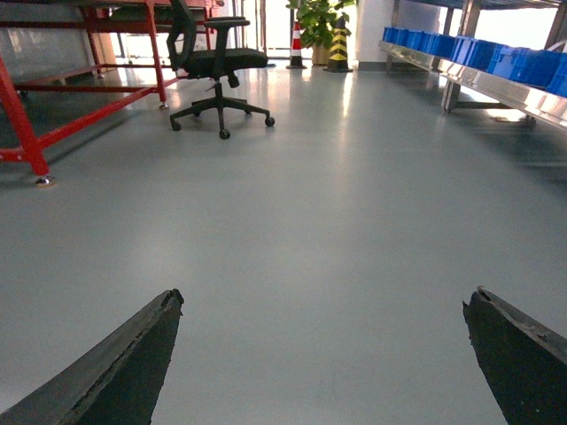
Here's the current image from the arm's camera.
> Is the spot at pixel [484, 75] less than 100 cm out from the lens? Answer yes or no.
No.
> Give me the depth of the spot at pixel [446, 66]. In cm, please. Leave out the unit.
233
> Tell me if the spot at pixel [520, 332] is beyond 4 cm from the camera. Answer yes or no.
Yes.
